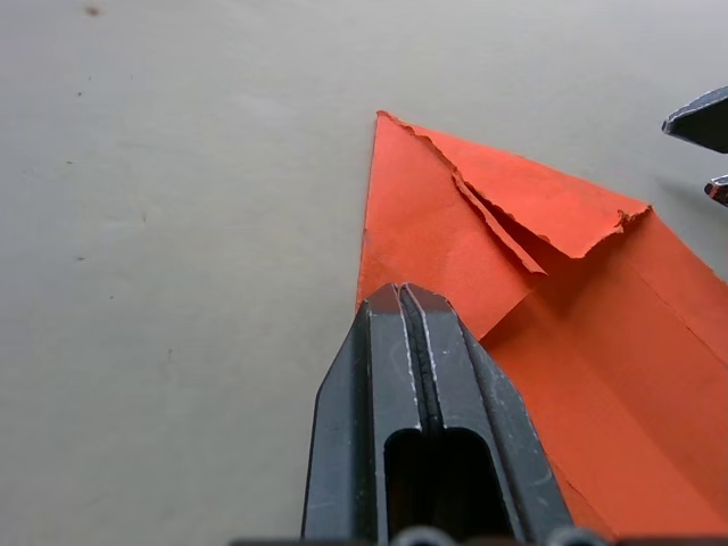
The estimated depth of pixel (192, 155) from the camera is 12.2 centimeters.
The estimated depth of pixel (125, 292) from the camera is 9.9 centimeters.
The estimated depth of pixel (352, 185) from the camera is 13.4 centimeters.
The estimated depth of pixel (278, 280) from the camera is 11.1 centimeters.
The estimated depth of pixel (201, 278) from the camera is 10.5 centimeters.
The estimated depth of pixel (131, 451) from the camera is 8.3 centimeters.
